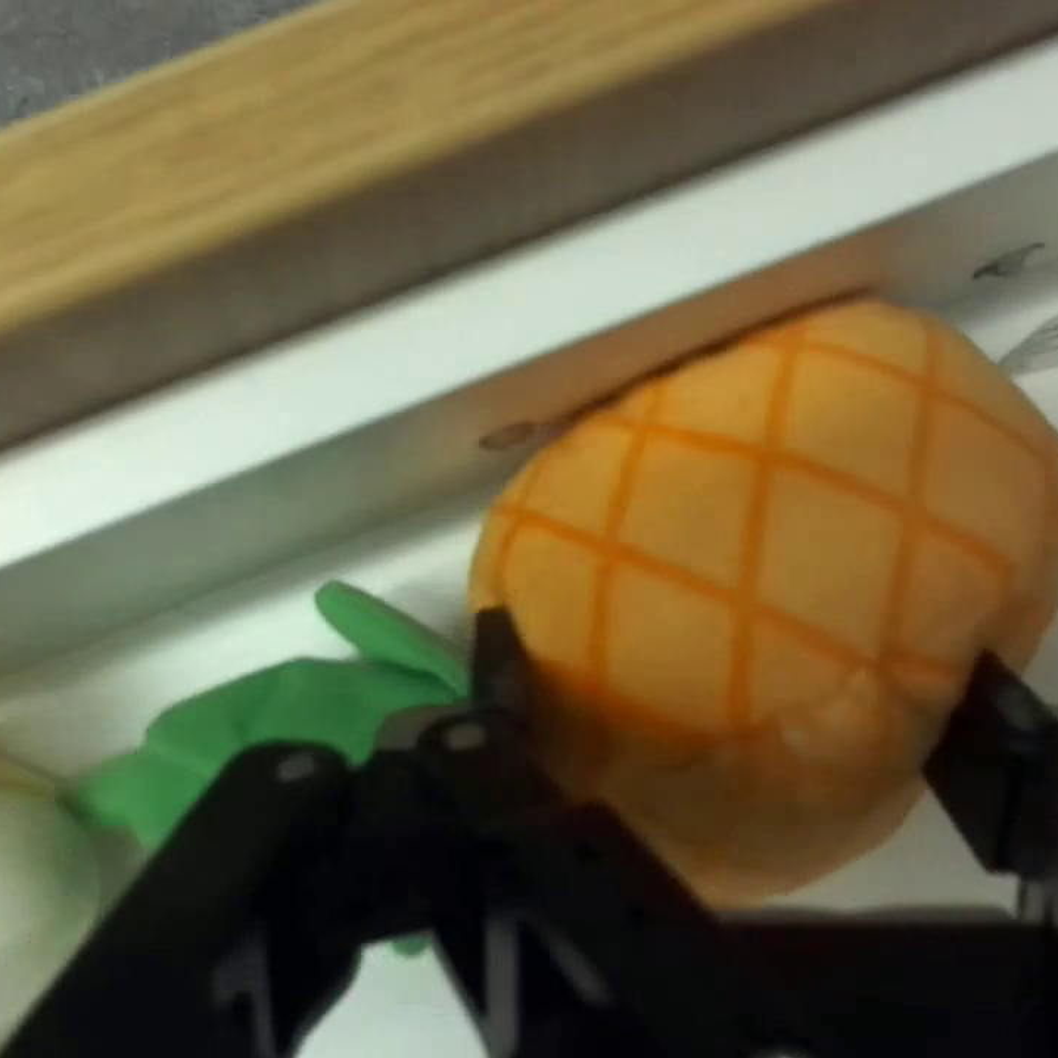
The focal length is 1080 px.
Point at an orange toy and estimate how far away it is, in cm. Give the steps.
Pixel: (766, 559)
Edge pixels: (588, 417), (948, 712)
Span in pixels = √((948 - 588)² + (712 - 417)²) = 465 px
Real span ≈ 6.5 cm
Distance = focal length · real span / span in pixels = 1080 · 6.5 / 465 = 15.1 cm
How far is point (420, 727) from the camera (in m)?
0.13
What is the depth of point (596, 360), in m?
0.14
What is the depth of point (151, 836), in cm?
18.6
